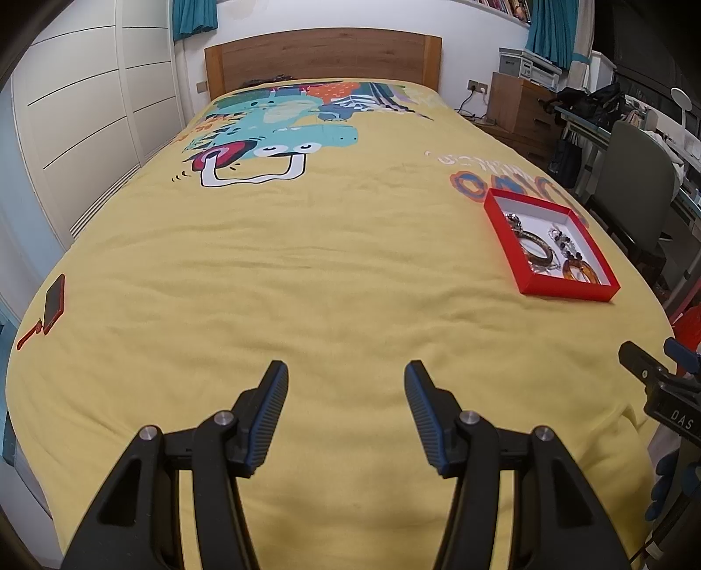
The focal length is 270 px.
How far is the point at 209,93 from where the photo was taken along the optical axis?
1.28 meters

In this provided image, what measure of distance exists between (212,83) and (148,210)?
156.1cm

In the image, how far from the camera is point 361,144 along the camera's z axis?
0.59 m

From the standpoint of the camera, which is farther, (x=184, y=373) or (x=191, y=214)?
(x=191, y=214)

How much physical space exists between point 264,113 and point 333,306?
3.556ft

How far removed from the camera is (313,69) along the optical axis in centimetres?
126.7

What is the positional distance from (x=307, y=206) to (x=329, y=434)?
321 mm

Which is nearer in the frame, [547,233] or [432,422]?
[432,422]

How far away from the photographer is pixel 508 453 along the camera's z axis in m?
0.06

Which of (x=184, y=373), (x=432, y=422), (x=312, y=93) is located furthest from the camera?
(x=312, y=93)

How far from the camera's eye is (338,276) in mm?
303

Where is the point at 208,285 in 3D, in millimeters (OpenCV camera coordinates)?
(-169, -13, 300)

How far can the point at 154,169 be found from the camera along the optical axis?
2.090ft

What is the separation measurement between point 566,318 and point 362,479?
0.993 ft

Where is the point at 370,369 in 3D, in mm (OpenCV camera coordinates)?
(21, 65, 234)

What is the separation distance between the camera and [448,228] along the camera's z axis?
359mm

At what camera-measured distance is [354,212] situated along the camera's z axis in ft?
1.25
